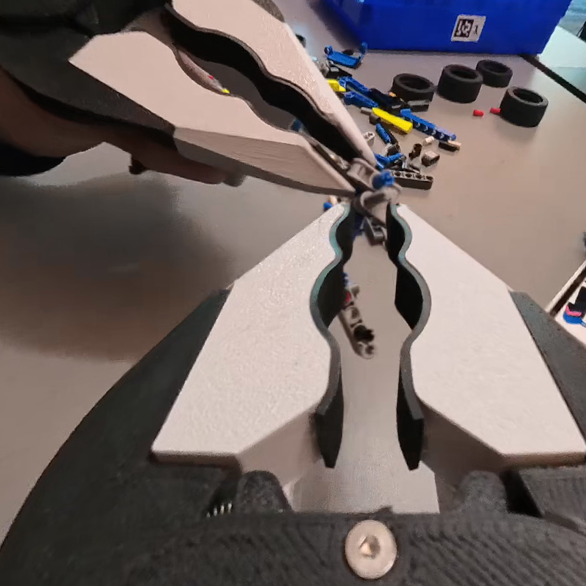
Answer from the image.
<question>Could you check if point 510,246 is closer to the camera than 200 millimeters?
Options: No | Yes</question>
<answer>No</answer>
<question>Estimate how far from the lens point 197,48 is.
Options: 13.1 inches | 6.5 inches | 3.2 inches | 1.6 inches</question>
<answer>6.5 inches</answer>
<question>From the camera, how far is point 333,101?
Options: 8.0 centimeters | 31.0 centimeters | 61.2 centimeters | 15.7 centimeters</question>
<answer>15.7 centimeters</answer>
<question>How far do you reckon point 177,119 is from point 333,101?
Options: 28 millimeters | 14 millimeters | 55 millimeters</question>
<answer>55 millimeters</answer>
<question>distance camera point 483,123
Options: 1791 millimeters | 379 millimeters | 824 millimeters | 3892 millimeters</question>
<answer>379 millimeters</answer>
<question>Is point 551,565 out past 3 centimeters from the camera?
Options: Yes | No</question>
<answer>Yes</answer>
